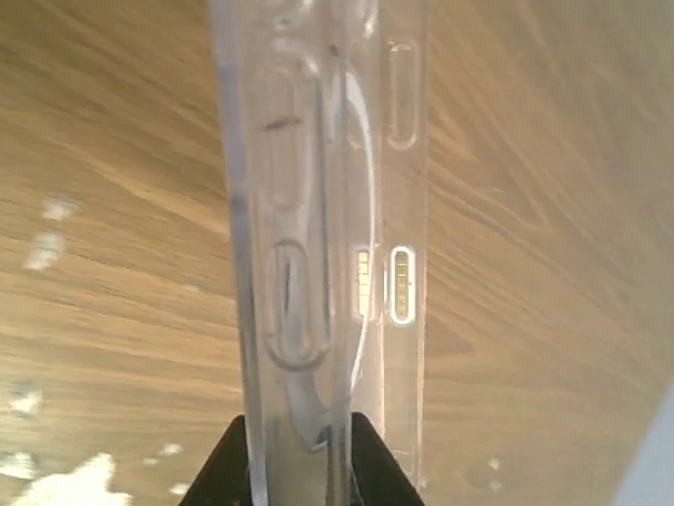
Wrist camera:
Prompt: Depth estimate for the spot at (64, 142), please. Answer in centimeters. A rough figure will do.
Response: From where the picture was taken, the spot at (64, 142) is about 13 centimeters away.

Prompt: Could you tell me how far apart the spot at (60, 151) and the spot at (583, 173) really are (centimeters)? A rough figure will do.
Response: The real-world distance between the spot at (60, 151) and the spot at (583, 173) is approximately 27 centimeters.

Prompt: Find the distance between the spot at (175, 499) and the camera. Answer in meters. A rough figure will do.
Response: From the lens, the spot at (175, 499) is about 0.19 meters away.

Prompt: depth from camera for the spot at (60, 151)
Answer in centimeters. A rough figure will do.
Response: Along the camera's viewing axis, the spot at (60, 151) is 13 centimeters out.

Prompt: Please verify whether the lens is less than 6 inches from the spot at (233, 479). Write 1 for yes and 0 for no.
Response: 1

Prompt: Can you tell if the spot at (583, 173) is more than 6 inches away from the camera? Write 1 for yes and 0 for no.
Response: 1

